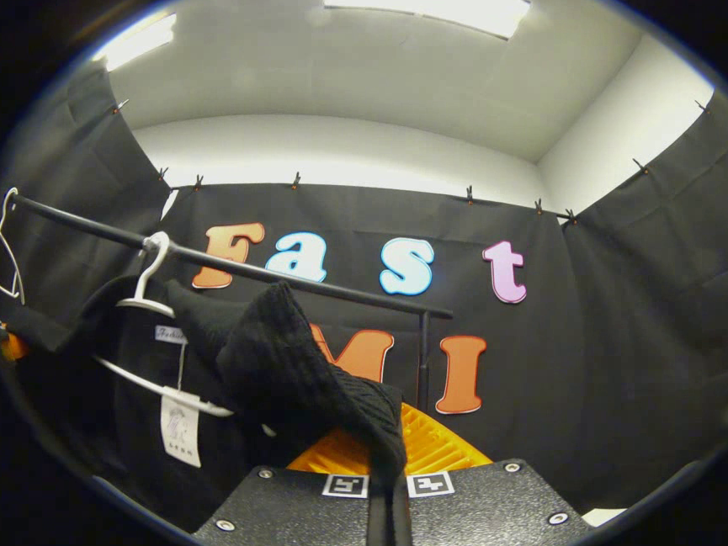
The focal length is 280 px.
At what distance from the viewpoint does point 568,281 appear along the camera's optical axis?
846 mm

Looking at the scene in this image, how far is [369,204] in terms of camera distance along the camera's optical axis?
1.081m

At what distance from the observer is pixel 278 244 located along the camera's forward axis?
1.015 m

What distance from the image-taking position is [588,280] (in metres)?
0.813

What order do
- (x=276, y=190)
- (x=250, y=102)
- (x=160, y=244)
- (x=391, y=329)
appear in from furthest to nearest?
1. (x=250, y=102)
2. (x=276, y=190)
3. (x=391, y=329)
4. (x=160, y=244)

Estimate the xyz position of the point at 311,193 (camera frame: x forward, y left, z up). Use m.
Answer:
(1.111, 0.230, 0.393)

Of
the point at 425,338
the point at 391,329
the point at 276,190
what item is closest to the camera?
the point at 425,338

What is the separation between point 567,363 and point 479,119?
2064 millimetres

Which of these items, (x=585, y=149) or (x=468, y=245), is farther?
(x=585, y=149)

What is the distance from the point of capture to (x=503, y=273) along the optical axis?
2.935ft

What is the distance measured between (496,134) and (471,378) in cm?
218.8

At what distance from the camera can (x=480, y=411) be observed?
2.416ft

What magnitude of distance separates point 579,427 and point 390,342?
0.893 m

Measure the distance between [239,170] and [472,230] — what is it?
129.5 cm

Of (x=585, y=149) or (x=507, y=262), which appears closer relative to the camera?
(x=507, y=262)

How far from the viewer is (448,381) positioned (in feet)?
2.582

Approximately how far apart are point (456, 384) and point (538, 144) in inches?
94.13

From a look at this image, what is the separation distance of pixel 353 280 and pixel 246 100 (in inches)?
76.92

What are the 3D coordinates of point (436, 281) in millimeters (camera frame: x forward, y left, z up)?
(923, -254, -34)

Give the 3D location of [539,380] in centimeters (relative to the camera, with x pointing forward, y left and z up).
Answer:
(73.8, -61.5, -43.7)

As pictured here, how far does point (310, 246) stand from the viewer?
100.9 cm

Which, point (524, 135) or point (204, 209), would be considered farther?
point (524, 135)

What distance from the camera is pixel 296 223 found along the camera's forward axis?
3.453 feet
